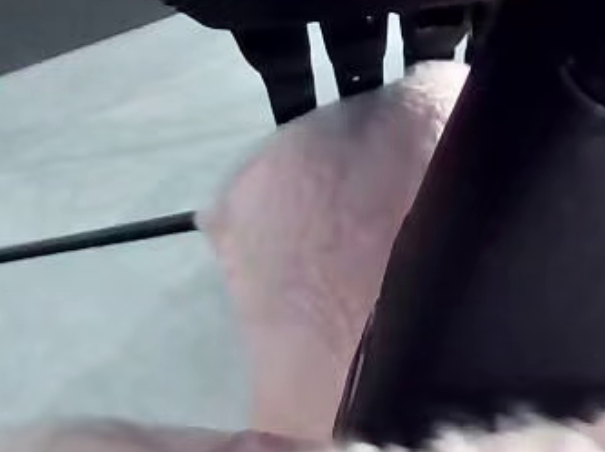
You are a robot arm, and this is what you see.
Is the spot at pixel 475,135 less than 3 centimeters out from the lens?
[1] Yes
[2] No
[2]
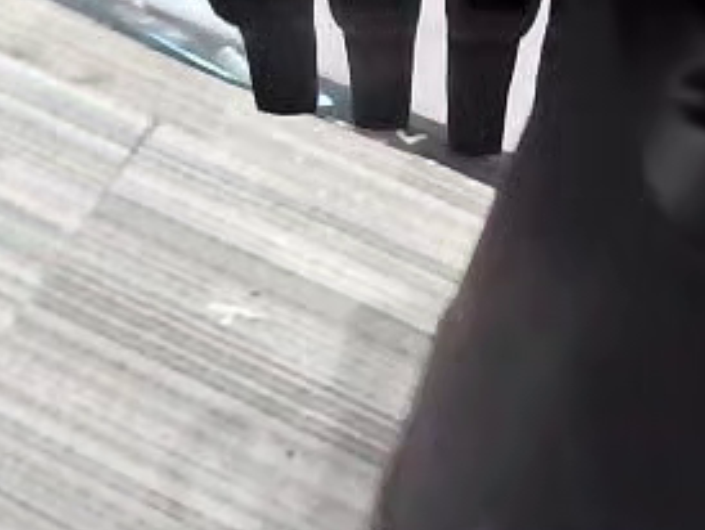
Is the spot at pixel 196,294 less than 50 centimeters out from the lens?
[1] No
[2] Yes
[1]
